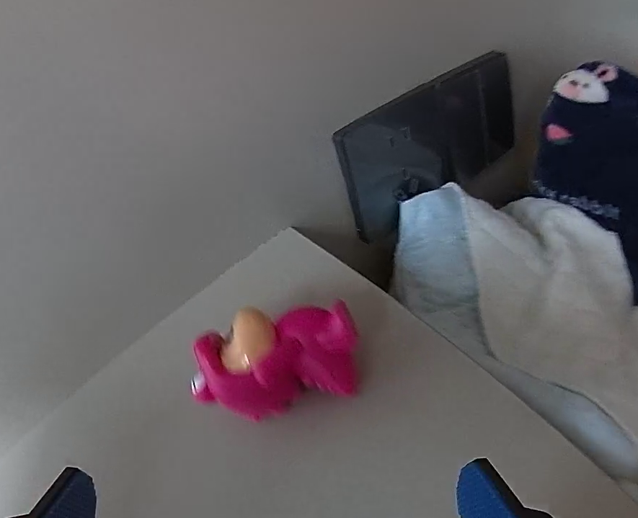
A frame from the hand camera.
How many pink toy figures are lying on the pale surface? One toy figure.
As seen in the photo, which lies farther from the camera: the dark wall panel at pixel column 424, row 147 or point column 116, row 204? dark wall panel at pixel column 424, row 147
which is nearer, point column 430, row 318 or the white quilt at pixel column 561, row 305 white quilt at pixel column 561, row 305
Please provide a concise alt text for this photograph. A small toy figure lies on a pale flat surface beside a wall, with a dark wall panel and soft fabrics nearby.
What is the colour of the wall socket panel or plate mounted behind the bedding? The panel mounted on the wall is dark grey to black.
